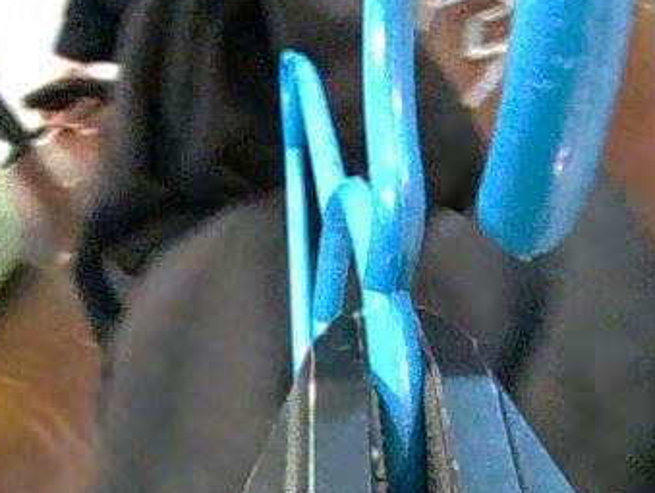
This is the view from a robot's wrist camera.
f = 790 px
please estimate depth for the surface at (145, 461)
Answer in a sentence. It's 23.8 centimeters away.
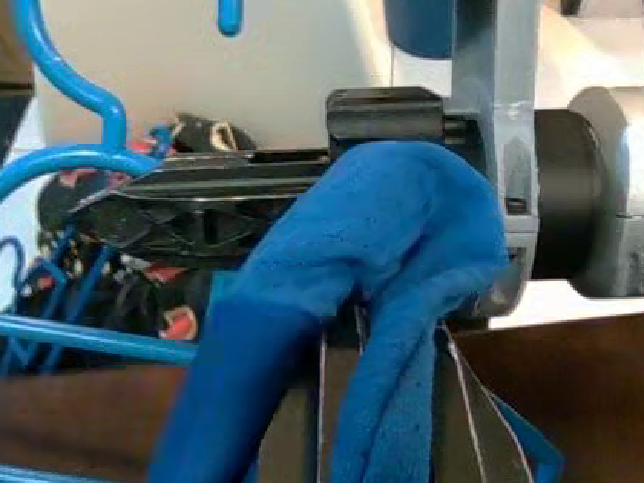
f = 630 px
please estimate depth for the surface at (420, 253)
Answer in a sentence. It's 10.3 centimeters away.
